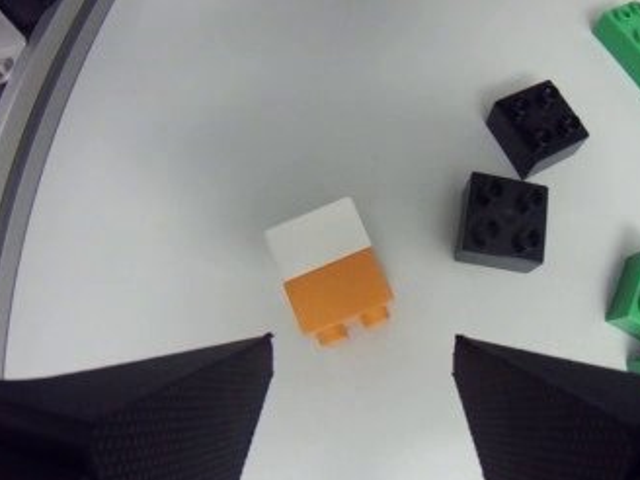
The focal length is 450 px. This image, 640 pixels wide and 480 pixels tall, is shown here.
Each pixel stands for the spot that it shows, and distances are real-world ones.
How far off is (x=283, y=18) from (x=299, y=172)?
9.2cm

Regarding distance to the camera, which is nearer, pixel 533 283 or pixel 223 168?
pixel 533 283

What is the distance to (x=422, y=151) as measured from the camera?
184mm

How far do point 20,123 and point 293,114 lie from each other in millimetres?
145

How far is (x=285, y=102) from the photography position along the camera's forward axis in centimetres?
19.9

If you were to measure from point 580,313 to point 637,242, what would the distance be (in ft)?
0.147

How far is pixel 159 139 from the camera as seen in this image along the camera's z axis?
203 mm

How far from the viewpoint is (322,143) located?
19.1cm

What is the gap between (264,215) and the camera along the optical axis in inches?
7.31

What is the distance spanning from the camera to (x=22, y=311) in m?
0.190

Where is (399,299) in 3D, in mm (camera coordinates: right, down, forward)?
(30, 23, 169)

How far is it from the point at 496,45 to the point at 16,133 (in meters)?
0.249

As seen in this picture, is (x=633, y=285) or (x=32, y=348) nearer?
(x=633, y=285)

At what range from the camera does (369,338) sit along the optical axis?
167mm

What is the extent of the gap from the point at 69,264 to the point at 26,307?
0.036 metres

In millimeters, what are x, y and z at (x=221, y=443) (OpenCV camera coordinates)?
(-21, 42, 84)

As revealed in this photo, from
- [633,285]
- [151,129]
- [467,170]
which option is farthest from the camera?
[151,129]

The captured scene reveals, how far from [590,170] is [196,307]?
183 millimetres

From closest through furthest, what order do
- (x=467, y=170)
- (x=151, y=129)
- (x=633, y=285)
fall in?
(x=633, y=285), (x=467, y=170), (x=151, y=129)

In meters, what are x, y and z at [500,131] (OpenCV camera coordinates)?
(0.076, -0.046, 0.173)

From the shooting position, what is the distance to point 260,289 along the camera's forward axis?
0.178 m

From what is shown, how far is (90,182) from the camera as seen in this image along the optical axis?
203 mm

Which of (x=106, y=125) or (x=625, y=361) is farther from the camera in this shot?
(x=106, y=125)
